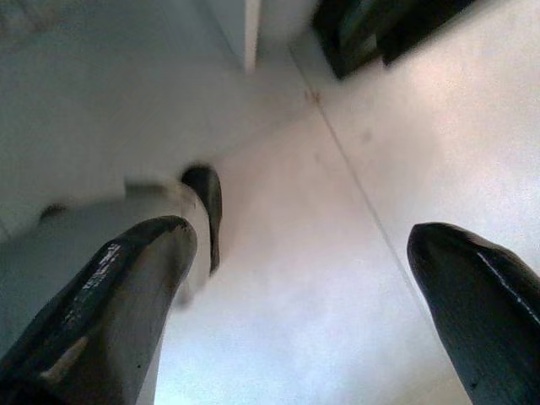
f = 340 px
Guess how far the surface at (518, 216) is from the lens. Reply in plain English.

From the viewpoint of this photo, the surface at (518, 216) is 65.0 centimeters away.

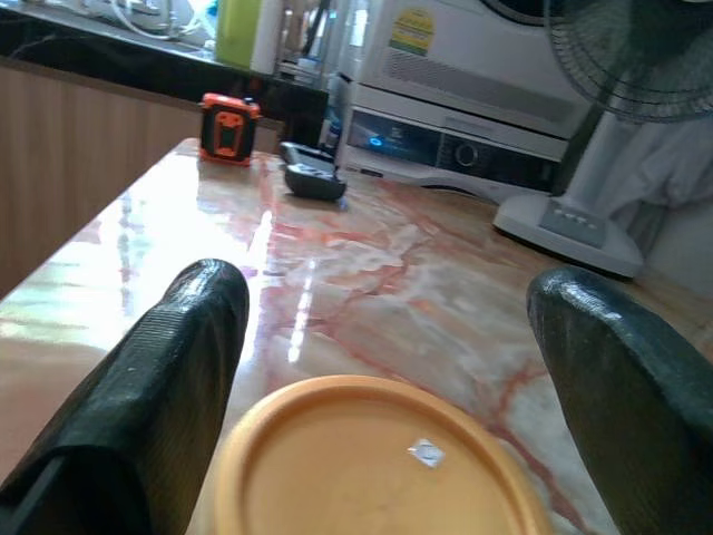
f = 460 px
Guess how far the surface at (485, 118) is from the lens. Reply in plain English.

From the viewpoint of this photo, the surface at (485, 118) is 100.1 centimeters away.

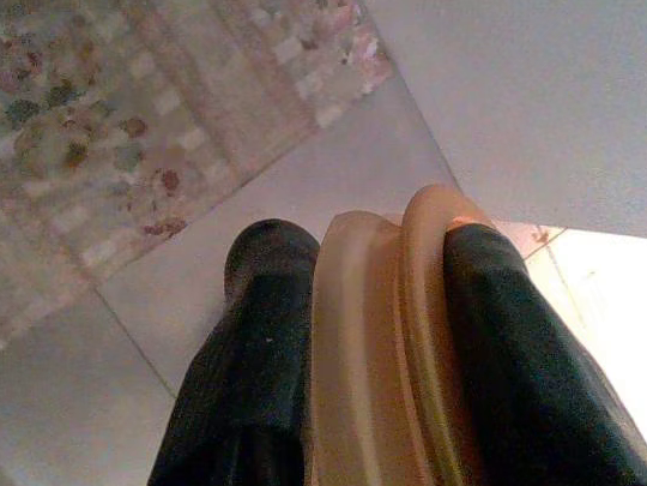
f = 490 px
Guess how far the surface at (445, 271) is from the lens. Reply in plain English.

From the viewpoint of this photo, the surface at (445, 271) is 7.7 centimeters away.

